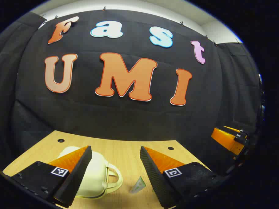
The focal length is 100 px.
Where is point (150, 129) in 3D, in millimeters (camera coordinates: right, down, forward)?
(102, 231, 784)

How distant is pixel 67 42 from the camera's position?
42.1 cm

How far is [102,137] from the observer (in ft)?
2.40

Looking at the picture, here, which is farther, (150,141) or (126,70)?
(150,141)

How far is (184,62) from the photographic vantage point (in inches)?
25.95

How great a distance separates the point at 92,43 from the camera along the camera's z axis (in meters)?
0.48

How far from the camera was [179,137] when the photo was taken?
900 mm

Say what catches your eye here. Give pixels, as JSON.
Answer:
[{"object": "light wooden table", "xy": [123, 152]}]

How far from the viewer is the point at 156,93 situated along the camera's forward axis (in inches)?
27.28

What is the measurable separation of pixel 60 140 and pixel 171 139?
3.319ft

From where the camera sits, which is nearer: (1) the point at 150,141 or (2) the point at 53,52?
(2) the point at 53,52

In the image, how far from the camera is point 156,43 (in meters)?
0.58

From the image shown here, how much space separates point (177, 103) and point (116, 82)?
499 mm

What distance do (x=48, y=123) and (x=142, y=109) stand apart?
0.84 metres

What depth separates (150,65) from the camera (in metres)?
0.62

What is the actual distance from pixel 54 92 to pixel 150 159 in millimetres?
781

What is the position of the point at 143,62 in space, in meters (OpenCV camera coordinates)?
(0.039, -0.313, 0.600)
